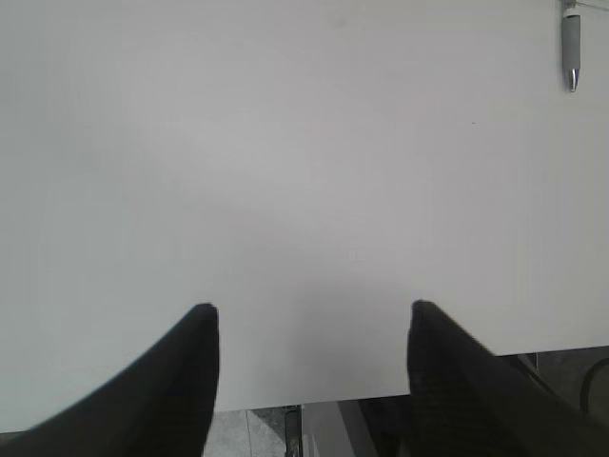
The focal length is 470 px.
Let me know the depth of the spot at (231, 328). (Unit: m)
0.356
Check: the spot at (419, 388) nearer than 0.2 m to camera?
Yep.
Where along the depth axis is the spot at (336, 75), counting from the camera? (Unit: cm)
34.8
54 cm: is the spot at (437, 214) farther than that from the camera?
Nope.
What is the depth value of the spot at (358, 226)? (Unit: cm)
35.7
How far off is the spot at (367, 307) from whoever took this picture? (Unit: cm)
36.2
